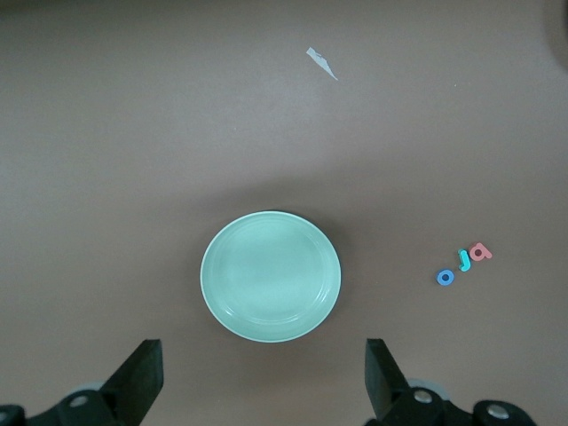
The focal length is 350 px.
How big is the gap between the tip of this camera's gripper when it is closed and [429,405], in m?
0.08

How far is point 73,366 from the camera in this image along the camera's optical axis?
54.1 centimetres

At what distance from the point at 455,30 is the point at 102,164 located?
51.0 centimetres

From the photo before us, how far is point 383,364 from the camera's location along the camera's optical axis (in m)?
0.13

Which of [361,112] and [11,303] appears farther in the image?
[11,303]

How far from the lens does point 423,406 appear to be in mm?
99

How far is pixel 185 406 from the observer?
0.56 m

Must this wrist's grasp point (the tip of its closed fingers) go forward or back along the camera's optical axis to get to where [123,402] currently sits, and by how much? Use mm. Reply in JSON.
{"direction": "back", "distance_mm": 48}

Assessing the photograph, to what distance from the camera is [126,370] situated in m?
0.12

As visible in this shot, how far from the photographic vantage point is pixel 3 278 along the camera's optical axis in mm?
509

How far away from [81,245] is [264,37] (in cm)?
39.0

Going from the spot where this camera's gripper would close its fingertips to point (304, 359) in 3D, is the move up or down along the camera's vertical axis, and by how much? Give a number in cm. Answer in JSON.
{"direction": "down", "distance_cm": 16.5}

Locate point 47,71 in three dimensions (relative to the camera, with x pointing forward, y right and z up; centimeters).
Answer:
(45.0, -31.6, 19.2)

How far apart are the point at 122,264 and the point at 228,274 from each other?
159mm

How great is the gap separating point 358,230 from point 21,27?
0.52 meters

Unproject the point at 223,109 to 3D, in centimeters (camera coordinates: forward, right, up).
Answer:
(46.4, -8.6, 14.5)

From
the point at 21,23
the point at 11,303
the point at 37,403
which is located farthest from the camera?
the point at 37,403

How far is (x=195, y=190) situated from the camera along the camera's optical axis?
486 millimetres

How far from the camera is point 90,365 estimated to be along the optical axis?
0.54 metres

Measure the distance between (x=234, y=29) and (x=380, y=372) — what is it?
1.477ft

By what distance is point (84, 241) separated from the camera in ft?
1.64

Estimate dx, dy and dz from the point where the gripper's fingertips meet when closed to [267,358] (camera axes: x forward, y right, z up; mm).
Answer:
(379, -20, -162)

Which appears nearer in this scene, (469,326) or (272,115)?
(272,115)

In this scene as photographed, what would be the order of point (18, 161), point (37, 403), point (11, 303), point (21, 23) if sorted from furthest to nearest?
point (37, 403) > point (11, 303) > point (18, 161) > point (21, 23)

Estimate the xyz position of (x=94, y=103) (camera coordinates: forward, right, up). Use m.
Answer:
(0.460, -0.259, 0.153)

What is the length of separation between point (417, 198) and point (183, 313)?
38.9 centimetres

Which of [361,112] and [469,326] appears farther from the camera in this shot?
[469,326]
